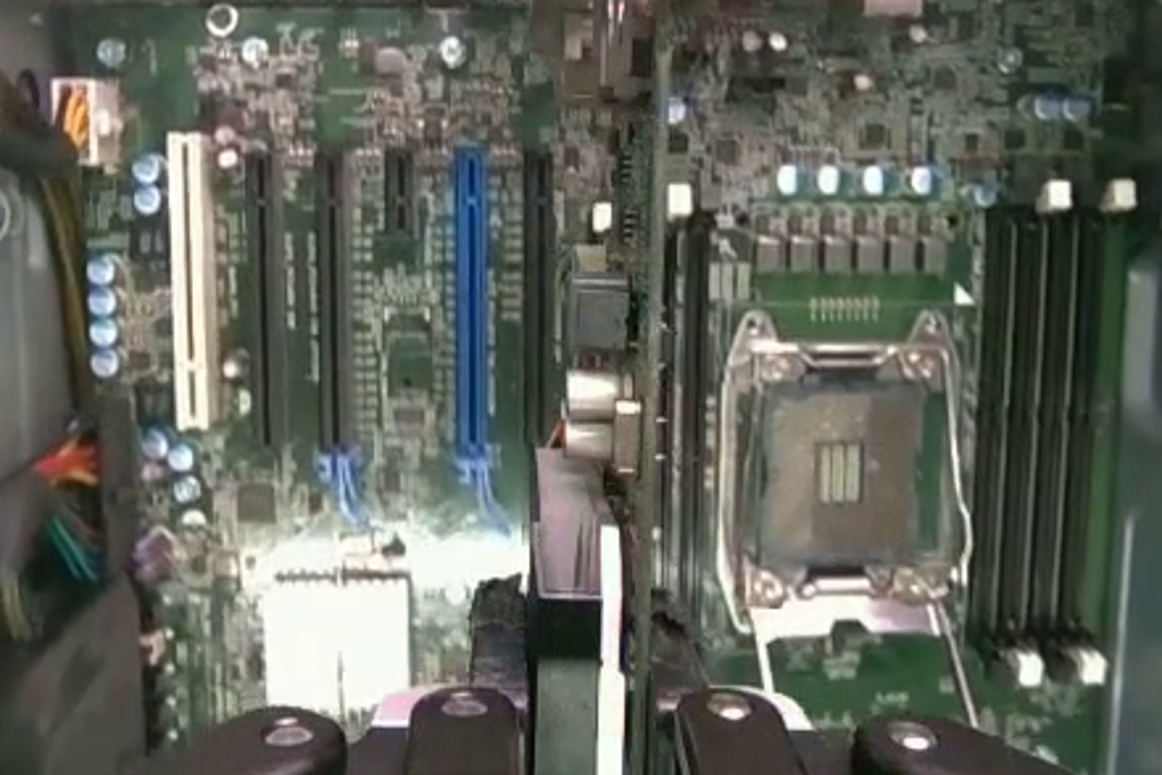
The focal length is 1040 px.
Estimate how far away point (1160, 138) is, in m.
0.31
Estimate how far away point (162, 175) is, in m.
0.30
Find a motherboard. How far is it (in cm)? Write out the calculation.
Position in the image: (783, 278)
Edge pixels: (93, 320), (1115, 353)
Apparent size = sqrt((1115 - 93)^2 + (353 - 320)^2) = 1023 px
True size ≈ 31.5 cm
Depth = focal length * true size / apparent size = 1040 * 31.5 / 1023 = 32.0 cm
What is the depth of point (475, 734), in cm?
10.0
